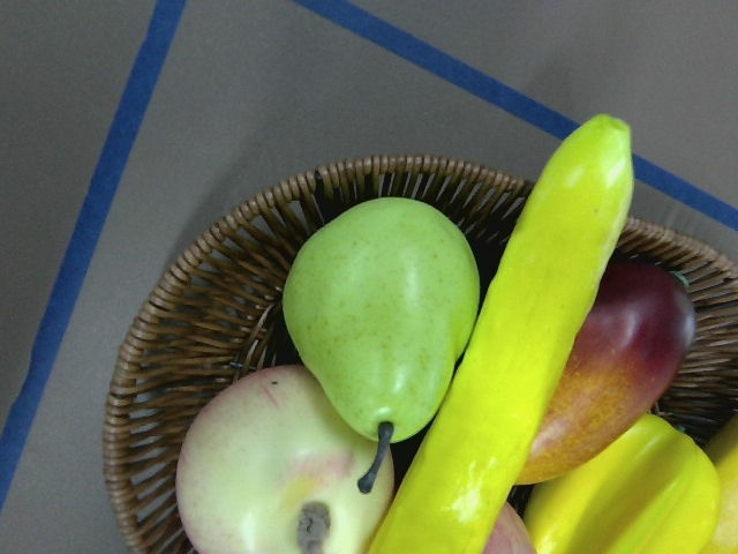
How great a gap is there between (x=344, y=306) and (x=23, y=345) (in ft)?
0.487

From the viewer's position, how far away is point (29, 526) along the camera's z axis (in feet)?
0.792

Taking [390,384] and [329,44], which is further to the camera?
[329,44]

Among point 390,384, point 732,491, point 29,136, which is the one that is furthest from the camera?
point 732,491

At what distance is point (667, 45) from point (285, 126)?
18.5 centimetres

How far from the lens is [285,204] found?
0.193 meters

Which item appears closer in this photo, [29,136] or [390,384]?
[390,384]

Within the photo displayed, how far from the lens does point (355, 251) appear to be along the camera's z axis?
0.179m

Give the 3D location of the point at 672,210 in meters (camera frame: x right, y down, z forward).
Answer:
(0.155, -0.033, 0.271)

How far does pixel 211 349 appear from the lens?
8.76 inches

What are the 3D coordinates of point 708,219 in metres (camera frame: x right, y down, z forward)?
(0.177, -0.029, 0.277)

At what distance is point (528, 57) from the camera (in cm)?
24.0

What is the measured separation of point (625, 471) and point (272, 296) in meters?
0.173

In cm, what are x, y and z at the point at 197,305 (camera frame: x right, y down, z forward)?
(-6.5, 1.2, 20.3)

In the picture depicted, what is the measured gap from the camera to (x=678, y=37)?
252 millimetres

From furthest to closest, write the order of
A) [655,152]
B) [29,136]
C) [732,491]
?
[655,152], [732,491], [29,136]

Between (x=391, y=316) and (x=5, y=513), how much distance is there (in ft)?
0.679

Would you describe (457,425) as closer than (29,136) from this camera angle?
Yes

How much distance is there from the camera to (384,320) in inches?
6.61

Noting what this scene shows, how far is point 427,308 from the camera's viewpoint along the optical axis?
17.2cm

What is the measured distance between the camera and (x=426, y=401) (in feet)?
0.549

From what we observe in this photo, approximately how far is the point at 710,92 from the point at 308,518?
0.268 meters

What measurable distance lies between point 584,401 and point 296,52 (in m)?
0.182
